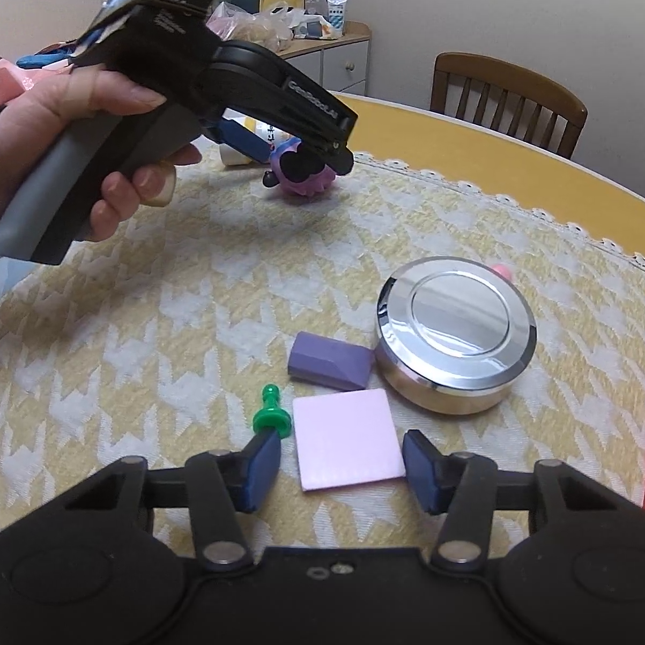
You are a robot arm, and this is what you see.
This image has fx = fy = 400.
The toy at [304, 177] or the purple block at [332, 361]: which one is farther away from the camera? the toy
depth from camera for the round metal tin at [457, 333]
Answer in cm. 16.9 centimetres
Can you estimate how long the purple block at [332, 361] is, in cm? 3.8 centimetres
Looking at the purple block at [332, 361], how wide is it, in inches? 0.9 inches
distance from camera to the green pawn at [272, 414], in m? 0.161 metres
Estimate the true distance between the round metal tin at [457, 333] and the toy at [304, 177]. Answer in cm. 16.9 centimetres
